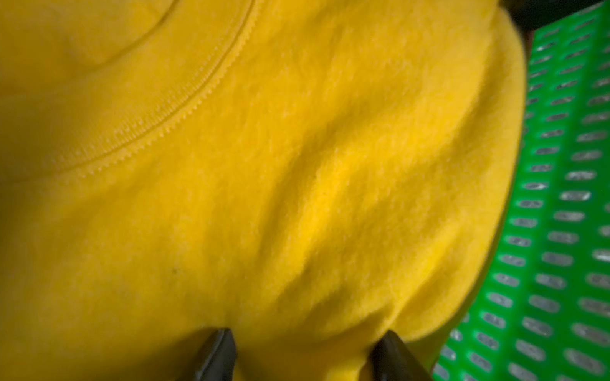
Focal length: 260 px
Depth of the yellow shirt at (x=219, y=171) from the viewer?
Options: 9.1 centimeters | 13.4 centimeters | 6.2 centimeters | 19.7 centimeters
9.1 centimeters
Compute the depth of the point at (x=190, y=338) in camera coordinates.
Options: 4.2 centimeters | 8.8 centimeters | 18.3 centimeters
8.8 centimeters
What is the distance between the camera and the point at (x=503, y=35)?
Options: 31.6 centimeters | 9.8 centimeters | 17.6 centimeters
9.8 centimeters
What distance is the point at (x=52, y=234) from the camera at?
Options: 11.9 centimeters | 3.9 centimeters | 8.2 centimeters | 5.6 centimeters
8.2 centimeters
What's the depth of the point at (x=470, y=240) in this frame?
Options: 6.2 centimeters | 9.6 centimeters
9.6 centimeters
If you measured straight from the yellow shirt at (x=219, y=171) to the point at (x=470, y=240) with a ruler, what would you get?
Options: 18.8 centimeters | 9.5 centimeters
9.5 centimeters
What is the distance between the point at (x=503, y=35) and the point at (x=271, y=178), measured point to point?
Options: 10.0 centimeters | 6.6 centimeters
10.0 centimeters
